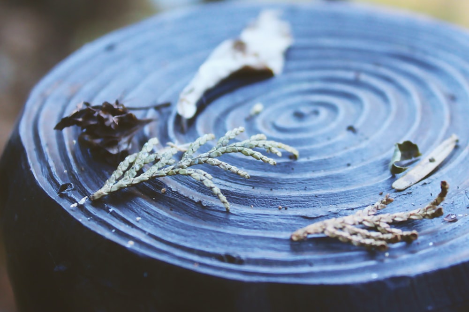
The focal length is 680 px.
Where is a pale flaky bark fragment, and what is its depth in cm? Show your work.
Pixel: (240, 57)
Opposite edges: (177, 103), (288, 23)
Span in the image = √((288 − 177)² + (103 − 23)²) = 137 px
True span ≈ 4.6 cm
Depth = focal length × true span / span in the image = 680 × 4.6 / 137 = 22.8 cm
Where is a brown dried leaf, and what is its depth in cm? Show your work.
Pixel: (104, 125)
Opposite edges: (62, 119), (151, 121)
Span in the image = √((151 − 62)² + (121 − 119)²) = 89 px
True span ≈ 2.4 cm
Depth = focal length × true span / span in the image = 680 × 2.4 / 89 = 18.3 cm
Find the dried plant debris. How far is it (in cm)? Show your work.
Pixel: (191, 160)
Opposite edges: (89, 197), (295, 149)
Span in the image = √((295 − 89)² + (197 − 149)²) = 212 px
True span ≈ 5.4 cm
Depth = focal length × true span / span in the image = 680 × 5.4 / 212 = 17.3 cm
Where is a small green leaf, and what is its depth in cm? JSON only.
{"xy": [404, 157], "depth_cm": 18.2}
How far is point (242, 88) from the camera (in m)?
0.22
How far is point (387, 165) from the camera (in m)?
0.18
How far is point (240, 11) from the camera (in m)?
0.27
